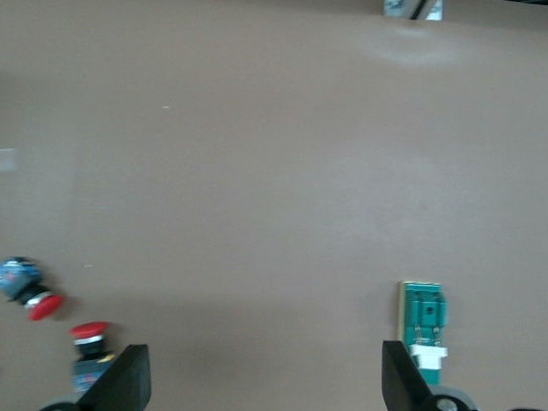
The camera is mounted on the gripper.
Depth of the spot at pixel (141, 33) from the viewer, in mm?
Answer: ~533 millimeters
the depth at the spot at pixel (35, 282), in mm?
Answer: ~488 millimeters
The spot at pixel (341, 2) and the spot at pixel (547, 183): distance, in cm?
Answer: ~37.0 centimeters
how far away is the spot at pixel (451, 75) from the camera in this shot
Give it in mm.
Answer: ~519 millimeters
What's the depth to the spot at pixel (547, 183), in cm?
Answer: ~50.3 centimeters
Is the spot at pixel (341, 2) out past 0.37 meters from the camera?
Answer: yes
